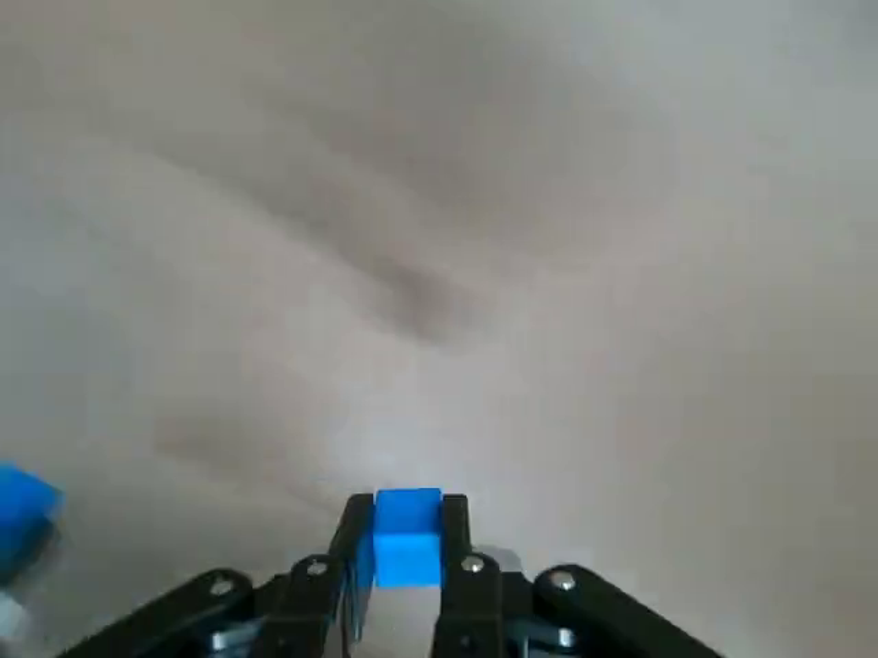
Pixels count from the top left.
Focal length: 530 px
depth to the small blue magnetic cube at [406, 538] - 13 cm
